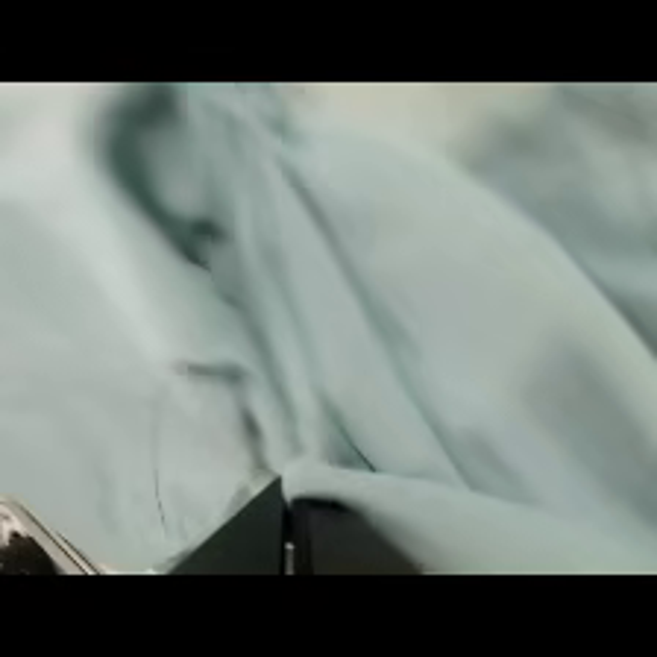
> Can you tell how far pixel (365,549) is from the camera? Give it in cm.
14.2
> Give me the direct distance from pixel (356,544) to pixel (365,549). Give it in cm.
0.3
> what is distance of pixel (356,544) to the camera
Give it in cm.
14.5
